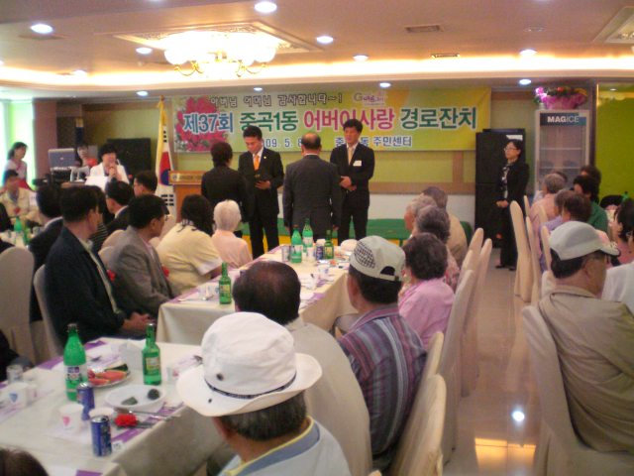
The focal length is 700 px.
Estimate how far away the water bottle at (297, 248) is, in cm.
487.1
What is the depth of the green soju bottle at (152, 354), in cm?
251.0
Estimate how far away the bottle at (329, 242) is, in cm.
500.2
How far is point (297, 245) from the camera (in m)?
4.83
